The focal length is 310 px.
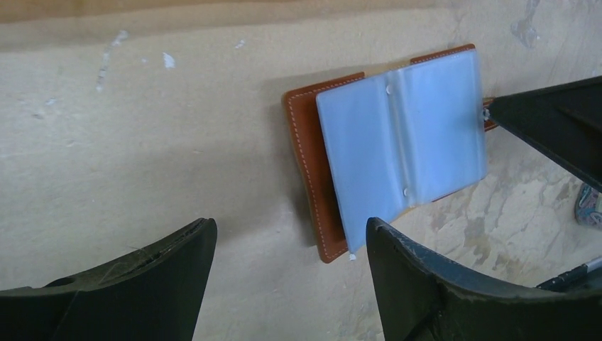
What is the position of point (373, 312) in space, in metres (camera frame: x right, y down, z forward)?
(0.051, 0.105, 0.230)

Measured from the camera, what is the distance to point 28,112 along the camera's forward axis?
131 mm

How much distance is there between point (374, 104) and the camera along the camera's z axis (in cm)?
18.6

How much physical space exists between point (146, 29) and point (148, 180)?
7.2cm

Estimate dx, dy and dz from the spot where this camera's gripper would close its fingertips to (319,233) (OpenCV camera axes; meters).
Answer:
(0.017, 0.013, 0.045)

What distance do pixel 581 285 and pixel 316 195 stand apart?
355 millimetres

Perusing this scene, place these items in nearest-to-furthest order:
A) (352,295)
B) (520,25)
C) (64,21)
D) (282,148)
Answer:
(64,21) → (282,148) → (352,295) → (520,25)

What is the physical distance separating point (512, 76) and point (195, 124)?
24.9 cm

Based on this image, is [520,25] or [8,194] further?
[520,25]

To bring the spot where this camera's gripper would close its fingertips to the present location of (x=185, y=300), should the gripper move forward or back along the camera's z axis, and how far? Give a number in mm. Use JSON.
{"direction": "back", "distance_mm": 39}

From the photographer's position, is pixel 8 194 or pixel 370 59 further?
pixel 370 59

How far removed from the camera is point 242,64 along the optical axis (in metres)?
0.163

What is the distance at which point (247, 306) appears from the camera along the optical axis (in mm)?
187

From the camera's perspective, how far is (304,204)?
19.1cm

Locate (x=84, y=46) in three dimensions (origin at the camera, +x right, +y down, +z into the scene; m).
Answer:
(-0.099, -0.057, 0.135)

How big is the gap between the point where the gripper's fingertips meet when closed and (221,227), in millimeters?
47

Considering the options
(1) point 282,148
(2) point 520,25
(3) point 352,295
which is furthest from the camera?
(2) point 520,25

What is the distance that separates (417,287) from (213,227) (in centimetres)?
9.6

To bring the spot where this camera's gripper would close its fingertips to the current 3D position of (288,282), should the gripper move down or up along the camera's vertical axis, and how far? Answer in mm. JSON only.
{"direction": "down", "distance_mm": 45}

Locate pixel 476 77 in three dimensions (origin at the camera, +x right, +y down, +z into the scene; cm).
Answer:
(12.3, -6.9, 21.7)

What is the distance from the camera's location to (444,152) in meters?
0.218

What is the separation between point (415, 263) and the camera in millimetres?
87

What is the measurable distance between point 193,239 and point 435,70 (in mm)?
180

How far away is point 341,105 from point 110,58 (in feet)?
0.383

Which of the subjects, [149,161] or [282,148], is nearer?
[149,161]

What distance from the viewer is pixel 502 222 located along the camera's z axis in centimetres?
27.4

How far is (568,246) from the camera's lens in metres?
0.326
